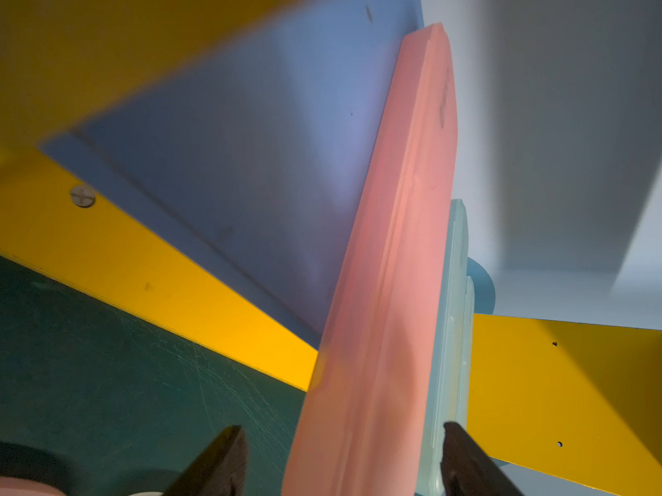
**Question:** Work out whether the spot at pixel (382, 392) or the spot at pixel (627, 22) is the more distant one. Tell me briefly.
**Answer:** Farther: the spot at pixel (627, 22)

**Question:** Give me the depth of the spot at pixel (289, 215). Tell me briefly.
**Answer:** That's 3.0 in.

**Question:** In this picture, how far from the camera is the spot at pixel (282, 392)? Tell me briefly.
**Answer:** The camera is 11.1 in from the spot at pixel (282, 392).

